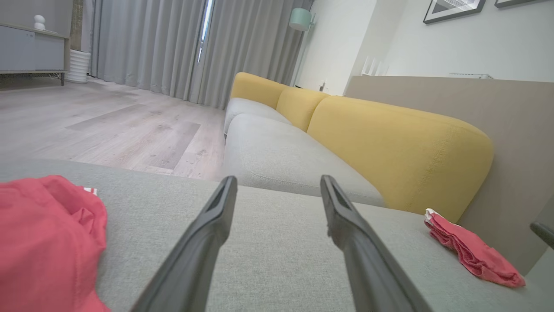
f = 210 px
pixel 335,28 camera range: 2.29 metres
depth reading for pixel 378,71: 1.80 metres
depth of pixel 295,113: 1.98 metres
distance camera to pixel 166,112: 2.26 metres
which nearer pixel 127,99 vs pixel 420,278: Pixel 420,278
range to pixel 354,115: 1.17 metres
